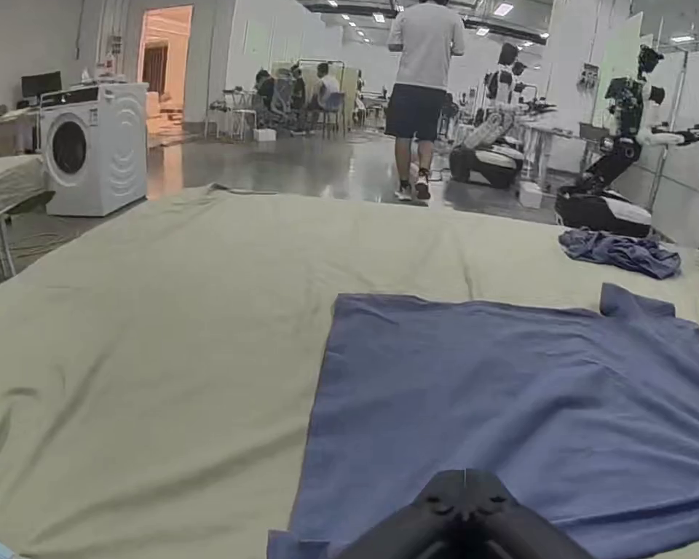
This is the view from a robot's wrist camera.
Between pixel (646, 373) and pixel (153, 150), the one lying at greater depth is pixel (153, 150).
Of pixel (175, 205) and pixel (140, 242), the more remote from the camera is pixel (175, 205).
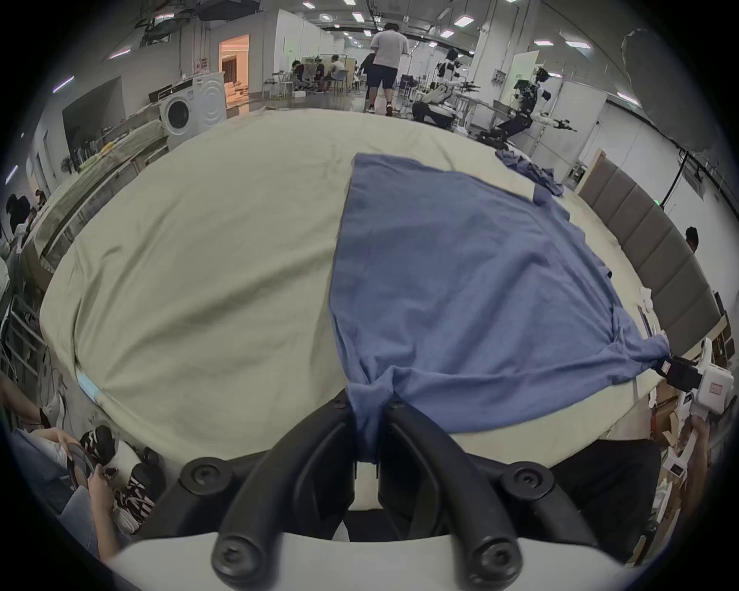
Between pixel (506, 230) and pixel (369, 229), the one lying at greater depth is pixel (506, 230).
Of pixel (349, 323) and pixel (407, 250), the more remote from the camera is pixel (407, 250).
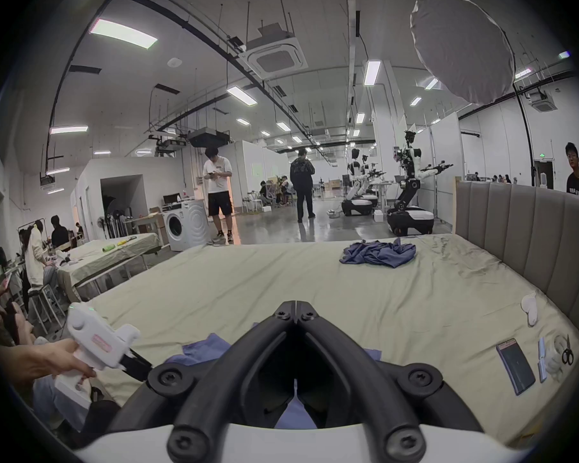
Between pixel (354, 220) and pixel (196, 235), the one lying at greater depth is pixel (354, 220).
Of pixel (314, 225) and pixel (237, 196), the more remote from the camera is pixel (237, 196).
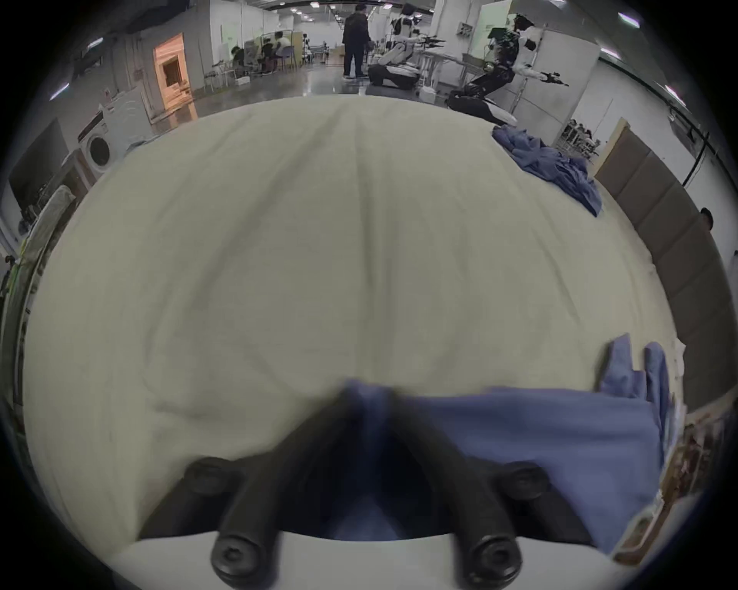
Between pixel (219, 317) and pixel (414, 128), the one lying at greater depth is pixel (414, 128).
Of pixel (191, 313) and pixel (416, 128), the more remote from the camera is pixel (416, 128).
